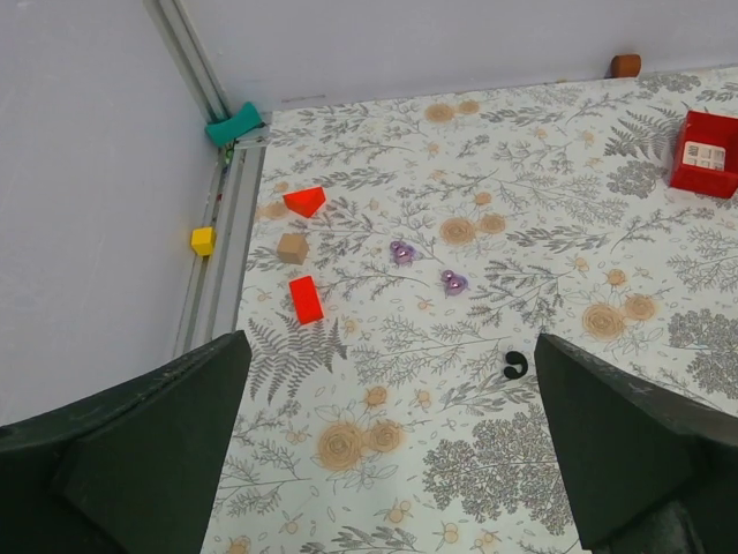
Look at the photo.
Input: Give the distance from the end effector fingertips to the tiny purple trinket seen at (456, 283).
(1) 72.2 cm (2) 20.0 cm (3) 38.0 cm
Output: 3
